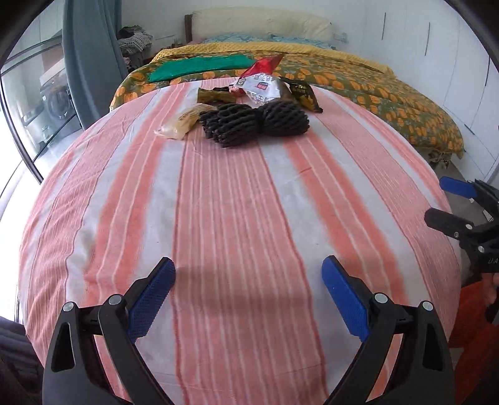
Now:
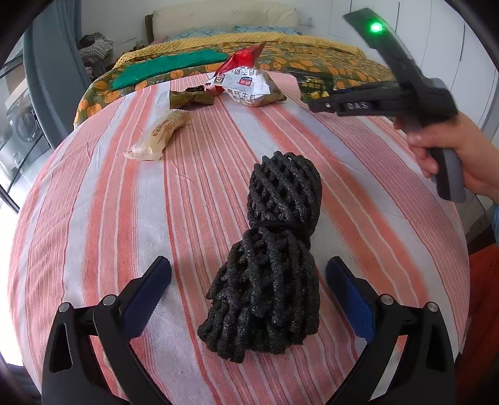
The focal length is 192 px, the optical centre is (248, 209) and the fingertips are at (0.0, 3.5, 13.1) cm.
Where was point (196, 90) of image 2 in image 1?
[222, 90]
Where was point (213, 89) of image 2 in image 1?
[237, 91]
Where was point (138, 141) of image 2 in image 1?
[167, 123]
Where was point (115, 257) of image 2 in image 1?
[132, 203]
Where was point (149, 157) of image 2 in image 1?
[174, 136]
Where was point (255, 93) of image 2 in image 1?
[269, 96]
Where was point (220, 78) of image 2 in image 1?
[242, 81]
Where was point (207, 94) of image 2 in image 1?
[231, 94]
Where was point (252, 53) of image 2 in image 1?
[270, 62]
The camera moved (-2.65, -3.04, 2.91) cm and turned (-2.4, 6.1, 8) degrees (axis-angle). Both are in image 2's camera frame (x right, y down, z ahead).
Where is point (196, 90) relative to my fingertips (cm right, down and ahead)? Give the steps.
In image 1: (222, 90)
Lens distortion: significant, but it mostly cancels in the depth
Corrected for the turn = (222, 90) rotated by (2.4, -6.1, -8) degrees = (182, 82)
Shift in x = 182 − 196 = -14 px
Pixels from centre = 182 − 248 = -66 px
Depth = (focal length × move right − pixels from centre × move ahead) / shift = (192 × (-2.65) − (-66) × 2.91) / (-14) = (-508.8 − (-192.06)) / (-14) = -316.74 / (-14) = 22.6 cm
Right of the camera ≈ -7.4 cm
Down from the camera ≈ -16.8 cm
Offset = (right, down, depth) − fingertips = (-7.4, -16.8, 22.6) − (0.0, 3.5, 13.1) = (-7.4, -20.3, 9.5) cm
If I closed now, would that point be between the fingertips? no
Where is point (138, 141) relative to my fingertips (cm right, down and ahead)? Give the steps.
In image 1: (167, 123)
Lens distortion: too large to triangulate
Depth ≈ 15.2 cm
Right of the camera ≈ -10.5 cm
Down from the camera ≈ -6.5 cm
Offset = (right, down, depth) − fingertips = (-10.5, -6.5, 15.2) − (0.0, 3.5, 13.1) = (-10.5, -10.0, 2.1) cm
If I closed now, would that point be between the fingertips? no
